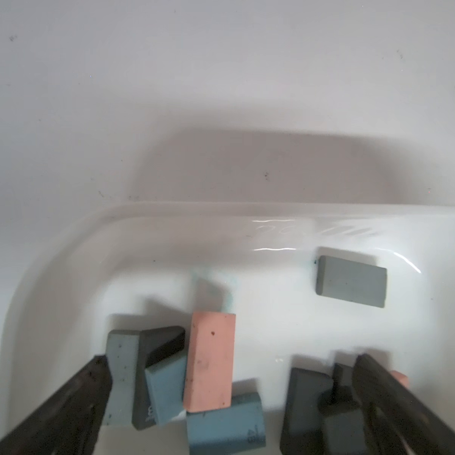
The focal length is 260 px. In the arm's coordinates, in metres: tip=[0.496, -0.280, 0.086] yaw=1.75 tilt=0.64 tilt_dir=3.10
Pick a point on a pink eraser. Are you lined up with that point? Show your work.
Pink eraser: at (209, 363)
Spot straight below the gripper: (215, 334)
Error right in the image ≈ -0.002 m
Error up in the image ≈ -0.014 m
Image right, in the arm's axes = (cos(yaw), sin(yaw)) = (cos(1.75), sin(1.75)) = (-0.178, 0.984)
Image up, in the arm's axes = (-sin(yaw), cos(yaw)) = (-0.984, -0.178)
Move = error right × image right + error up × image up = -0.002 × (-0.178, 0.984) + (-0.014) × (-0.984, -0.178) = (0.014, 0.001) m
Target = tip + move = (0.496, -0.280) + (0.014, 0.001) = (0.510, -0.279) m
Distance to move = √(0.014² + 0.001²) = 0.014 m
Lined up (within 0.02 m)? 0.014 < 0.02, so yes
